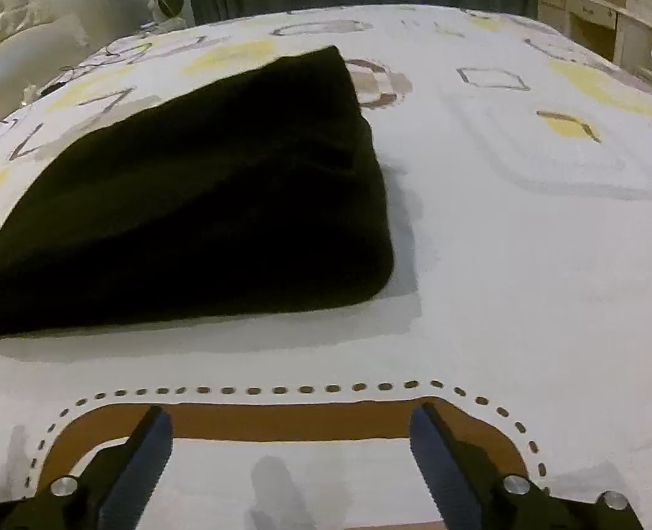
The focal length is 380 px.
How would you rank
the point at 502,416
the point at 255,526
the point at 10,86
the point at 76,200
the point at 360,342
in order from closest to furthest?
the point at 255,526
the point at 502,416
the point at 360,342
the point at 76,200
the point at 10,86

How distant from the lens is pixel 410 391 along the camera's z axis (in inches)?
6.58

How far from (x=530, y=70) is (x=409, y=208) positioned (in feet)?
1.810

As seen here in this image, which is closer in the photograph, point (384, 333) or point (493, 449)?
point (493, 449)

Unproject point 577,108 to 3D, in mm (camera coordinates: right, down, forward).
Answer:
(374, -242, 436)

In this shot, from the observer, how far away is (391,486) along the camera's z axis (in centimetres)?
13.5

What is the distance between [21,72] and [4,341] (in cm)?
122.2

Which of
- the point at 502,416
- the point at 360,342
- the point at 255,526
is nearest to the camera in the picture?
the point at 255,526

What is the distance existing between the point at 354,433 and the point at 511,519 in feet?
0.325

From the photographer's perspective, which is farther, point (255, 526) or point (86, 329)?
point (86, 329)

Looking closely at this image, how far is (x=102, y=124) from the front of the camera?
0.510 meters

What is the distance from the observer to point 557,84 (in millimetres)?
514

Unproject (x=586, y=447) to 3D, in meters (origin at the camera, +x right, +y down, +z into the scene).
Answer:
(0.129, 0.081, 0.134)

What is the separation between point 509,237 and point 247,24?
1234 mm

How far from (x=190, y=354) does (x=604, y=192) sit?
37.1cm

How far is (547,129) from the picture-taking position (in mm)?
374

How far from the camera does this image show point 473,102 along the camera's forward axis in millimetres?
424

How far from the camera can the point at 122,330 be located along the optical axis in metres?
0.203

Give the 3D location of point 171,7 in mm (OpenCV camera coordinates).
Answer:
(-984, -1809, 1999)

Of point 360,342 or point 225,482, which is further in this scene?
point 360,342

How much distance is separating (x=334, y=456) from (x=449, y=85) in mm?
496

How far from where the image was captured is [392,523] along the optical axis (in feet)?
0.404

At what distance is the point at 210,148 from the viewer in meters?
0.239
